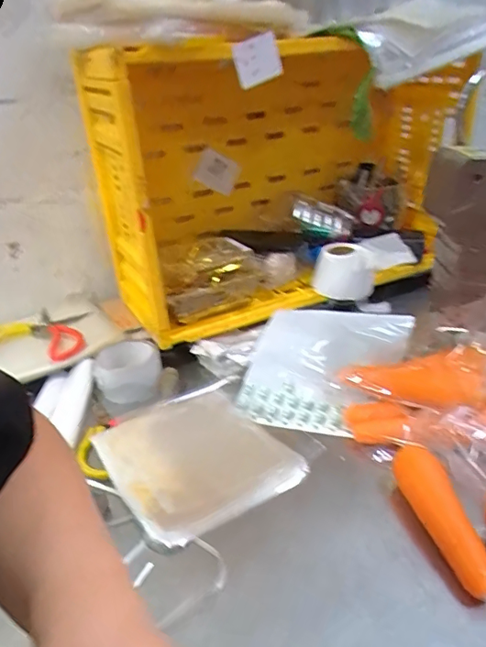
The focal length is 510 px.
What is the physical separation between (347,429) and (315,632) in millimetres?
272

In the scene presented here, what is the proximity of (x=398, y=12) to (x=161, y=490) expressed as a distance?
0.712 meters

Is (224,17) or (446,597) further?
(224,17)

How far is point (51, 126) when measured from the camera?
2.633ft

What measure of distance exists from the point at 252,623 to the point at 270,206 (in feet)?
2.420

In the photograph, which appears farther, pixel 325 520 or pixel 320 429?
pixel 320 429

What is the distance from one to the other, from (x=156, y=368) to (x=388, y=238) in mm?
489

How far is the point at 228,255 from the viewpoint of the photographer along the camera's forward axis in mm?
852

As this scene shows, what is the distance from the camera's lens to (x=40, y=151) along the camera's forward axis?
0.811 metres

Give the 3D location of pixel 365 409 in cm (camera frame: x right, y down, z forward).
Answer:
(15.8, 11.1, 66.3)

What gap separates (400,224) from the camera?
3.665 ft

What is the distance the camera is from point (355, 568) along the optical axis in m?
0.474

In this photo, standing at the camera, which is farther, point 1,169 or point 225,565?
point 1,169

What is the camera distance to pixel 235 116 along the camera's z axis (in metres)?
0.908

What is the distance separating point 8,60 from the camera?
76.0 cm

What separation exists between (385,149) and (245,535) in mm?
894

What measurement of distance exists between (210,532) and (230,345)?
0.307 meters

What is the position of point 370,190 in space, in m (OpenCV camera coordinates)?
(0.258, -0.268, 1.048)

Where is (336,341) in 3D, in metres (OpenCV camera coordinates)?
(0.144, 0.028, 0.795)

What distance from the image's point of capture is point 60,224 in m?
0.870

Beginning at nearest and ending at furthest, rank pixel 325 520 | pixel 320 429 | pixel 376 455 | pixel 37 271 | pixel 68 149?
1. pixel 325 520
2. pixel 376 455
3. pixel 320 429
4. pixel 68 149
5. pixel 37 271

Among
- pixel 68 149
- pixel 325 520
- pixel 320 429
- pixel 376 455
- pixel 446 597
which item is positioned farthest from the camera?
pixel 68 149

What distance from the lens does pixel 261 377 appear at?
2.456 ft
